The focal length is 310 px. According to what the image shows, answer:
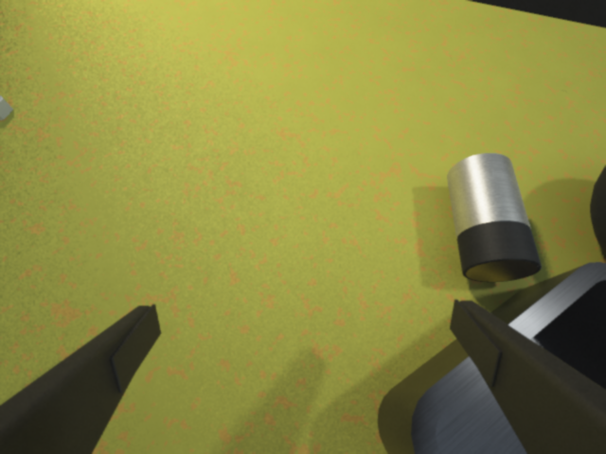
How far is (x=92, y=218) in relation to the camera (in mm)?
166

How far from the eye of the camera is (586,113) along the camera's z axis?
0.767 ft

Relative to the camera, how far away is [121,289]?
0.491 feet

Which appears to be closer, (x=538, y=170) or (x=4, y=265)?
(x=4, y=265)

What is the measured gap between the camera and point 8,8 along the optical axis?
24.2cm

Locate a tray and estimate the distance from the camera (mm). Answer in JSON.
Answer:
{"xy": [457, 374], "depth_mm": 108}

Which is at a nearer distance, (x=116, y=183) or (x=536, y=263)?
(x=536, y=263)

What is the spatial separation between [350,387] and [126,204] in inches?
5.88

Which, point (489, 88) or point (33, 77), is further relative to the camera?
point (489, 88)

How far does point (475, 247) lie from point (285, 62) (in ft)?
0.62

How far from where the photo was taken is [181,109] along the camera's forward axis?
0.21 meters

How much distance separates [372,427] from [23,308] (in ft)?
0.55

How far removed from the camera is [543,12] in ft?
1.39

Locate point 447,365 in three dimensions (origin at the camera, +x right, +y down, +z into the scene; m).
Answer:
(0.055, 0.053, 0.117)

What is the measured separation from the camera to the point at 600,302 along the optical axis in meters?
0.14

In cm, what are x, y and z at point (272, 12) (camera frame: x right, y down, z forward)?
(-2.6, -18.4, 26.5)

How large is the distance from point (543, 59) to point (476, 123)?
0.11 meters

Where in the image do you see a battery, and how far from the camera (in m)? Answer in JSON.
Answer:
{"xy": [490, 220], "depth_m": 0.147}

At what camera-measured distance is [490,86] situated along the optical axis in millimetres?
241
